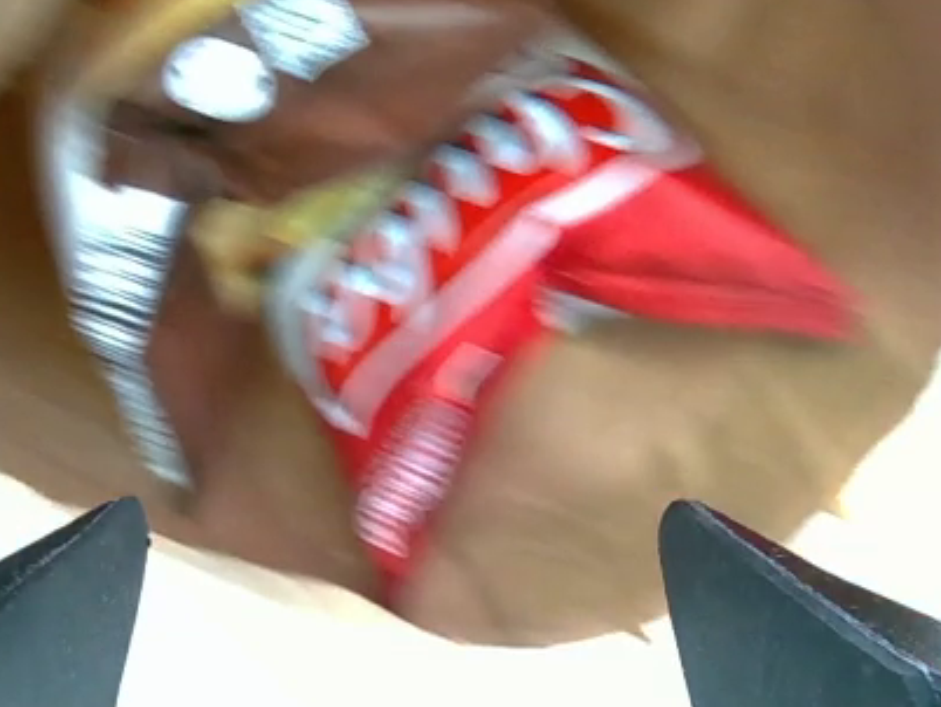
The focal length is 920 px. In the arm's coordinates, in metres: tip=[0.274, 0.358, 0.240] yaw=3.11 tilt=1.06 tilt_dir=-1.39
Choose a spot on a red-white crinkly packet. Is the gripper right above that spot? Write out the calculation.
Red-white crinkly packet: at (462, 305)
Where the gripper would land: (563, 534)
Gap right in the picture ≈ -0.018 m
Gap up in the picture ≈ 0.060 m
Picture right, in the arm's axes = (cos(yaw), sin(yaw)) = (cos(3.11), sin(3.11)) = (-1.000, 0.032)
Picture up, in the arm's axes = (-sin(yaw), cos(yaw)) = (-0.032, -1.000)
Move = gap right × picture right + gap up × picture up = -0.018 × (-1.000, 0.032) + 0.060 × (-0.032, -1.000) = (0.016, -0.061) m
Goal = tip + move = (0.274, 0.358) + (0.016, -0.061) = (0.290, 0.297) m
Distance to move = √(0.016² + (-0.061)²) = 0.063 m
Lined up (within 0.02 m)? 0.063 ≥ 0.02, so no
